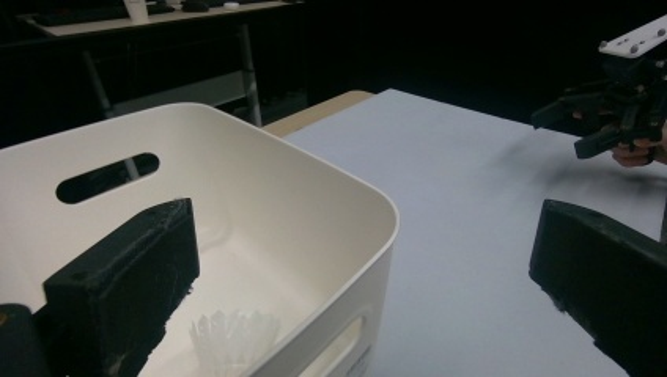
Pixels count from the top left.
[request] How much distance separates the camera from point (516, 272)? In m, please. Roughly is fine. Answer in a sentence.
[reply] From the viewpoint of this photo, point (516, 272) is 0.34 m away.
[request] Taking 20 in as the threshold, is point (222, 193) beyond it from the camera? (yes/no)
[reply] No
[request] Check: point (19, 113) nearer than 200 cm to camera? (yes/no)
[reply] Yes
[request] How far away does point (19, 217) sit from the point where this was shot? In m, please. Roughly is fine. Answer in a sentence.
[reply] In this image, the depth of point (19, 217) is roughly 0.26 m.
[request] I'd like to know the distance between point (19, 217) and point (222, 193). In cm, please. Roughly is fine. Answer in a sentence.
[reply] The segment joining point (19, 217) and point (222, 193) has a length of 16 cm.
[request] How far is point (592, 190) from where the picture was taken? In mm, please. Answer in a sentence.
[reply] In this image, the depth of point (592, 190) is roughly 451 mm.
